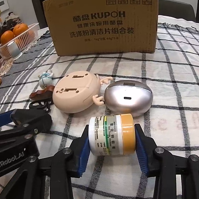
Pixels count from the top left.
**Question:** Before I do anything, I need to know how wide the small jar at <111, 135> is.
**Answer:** ~3.8 cm.

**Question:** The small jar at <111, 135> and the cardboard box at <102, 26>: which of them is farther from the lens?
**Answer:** The cardboard box.

